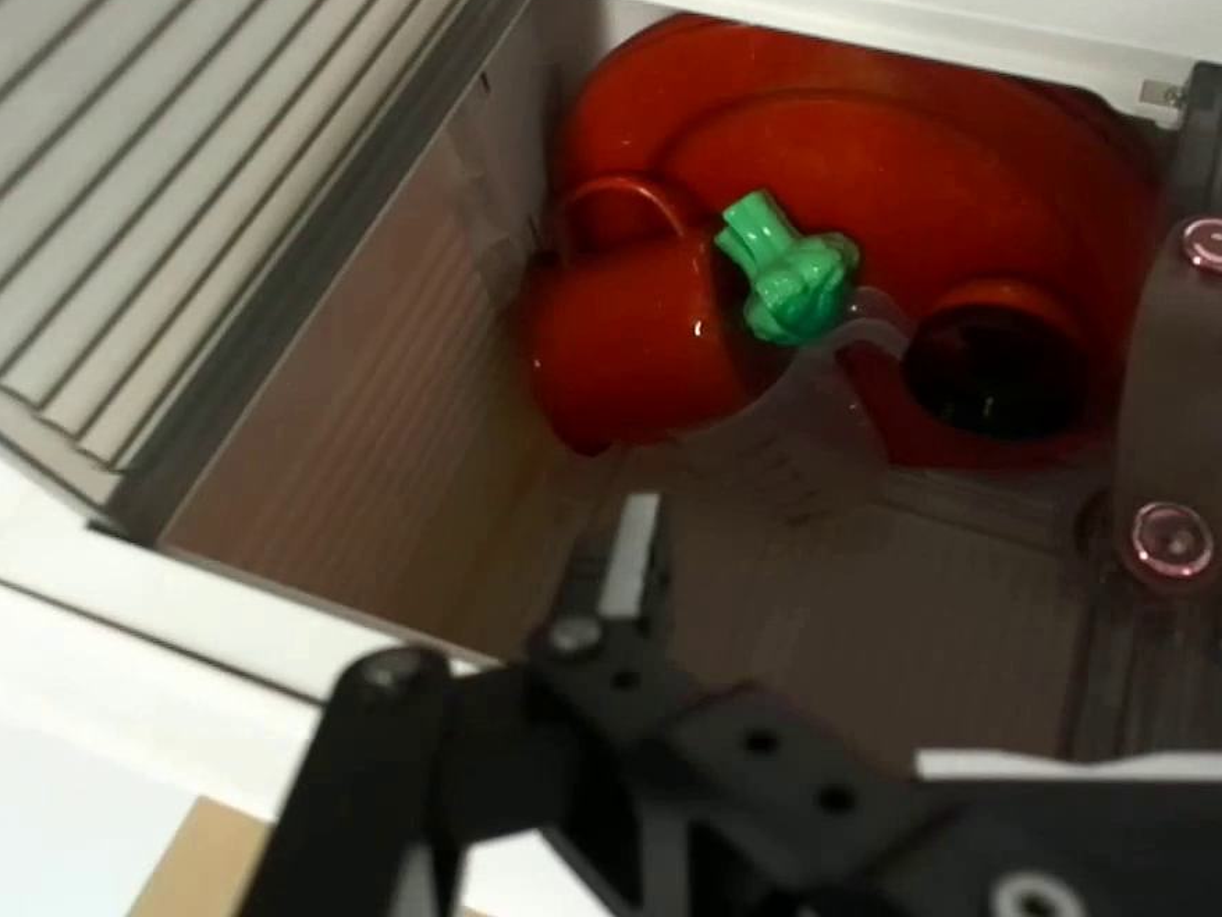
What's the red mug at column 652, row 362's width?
90 millimetres.
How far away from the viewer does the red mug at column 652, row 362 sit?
401 millimetres.
